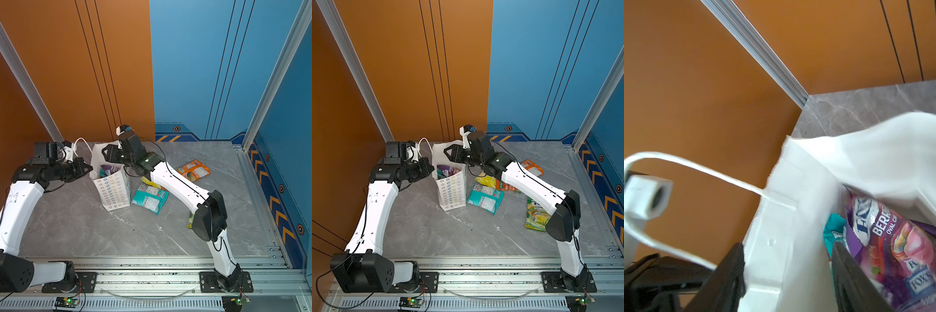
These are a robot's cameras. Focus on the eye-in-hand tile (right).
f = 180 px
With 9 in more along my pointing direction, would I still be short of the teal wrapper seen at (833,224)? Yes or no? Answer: No.
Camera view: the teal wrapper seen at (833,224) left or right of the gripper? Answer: Right.
